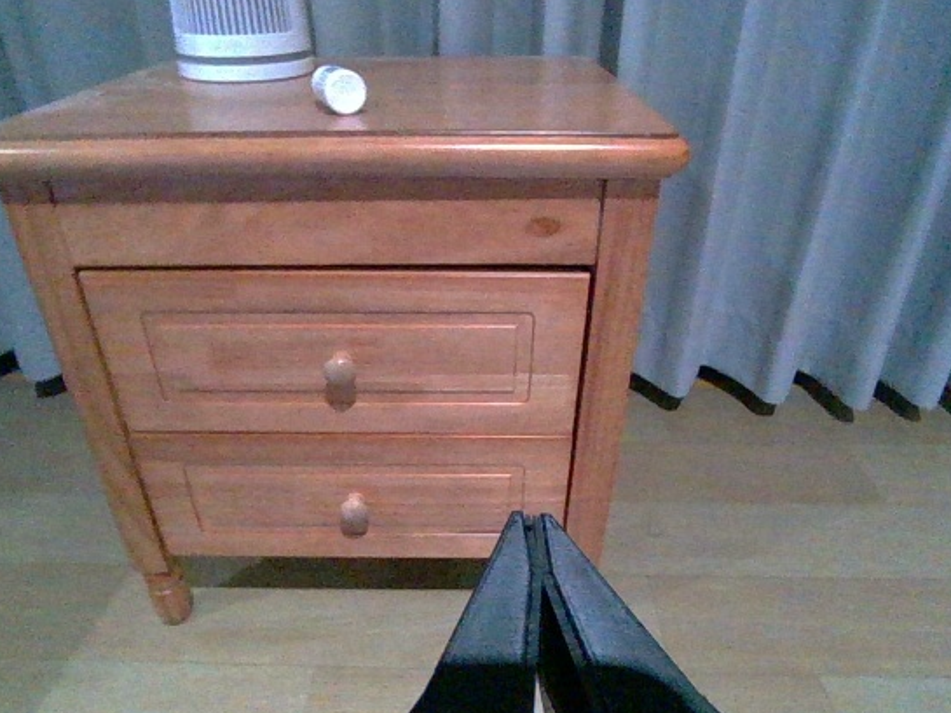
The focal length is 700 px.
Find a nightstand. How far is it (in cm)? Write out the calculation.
Location: (342, 335)
Endpoints: (61, 362), (644, 270)
Span in the image = sqrt((644 - 61)^2 + (362 - 270)^2) = 590 px
Real span ≈ 45.2 cm
Depth = focal length * real span / span in the image = 700 * 45.2 / 590 = 53.6 cm
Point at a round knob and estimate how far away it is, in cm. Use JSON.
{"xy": [355, 509], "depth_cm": 62.5}
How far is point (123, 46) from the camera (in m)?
0.82
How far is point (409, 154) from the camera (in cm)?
44.1
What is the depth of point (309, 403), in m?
0.57
